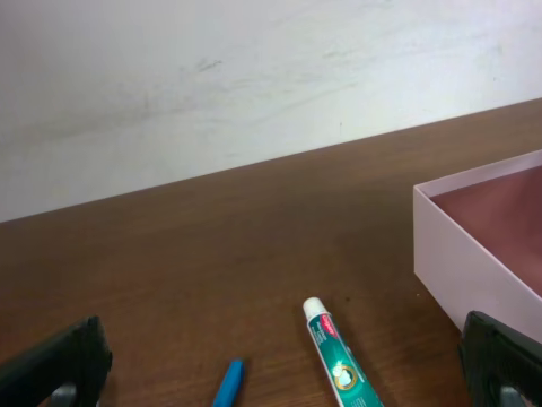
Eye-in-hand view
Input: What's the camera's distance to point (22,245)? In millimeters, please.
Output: 540 mm
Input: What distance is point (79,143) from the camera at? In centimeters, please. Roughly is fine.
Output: 57 cm
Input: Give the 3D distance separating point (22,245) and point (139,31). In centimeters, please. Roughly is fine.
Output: 35 cm
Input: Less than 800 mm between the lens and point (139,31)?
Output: yep
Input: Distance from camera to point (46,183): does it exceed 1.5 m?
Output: nope
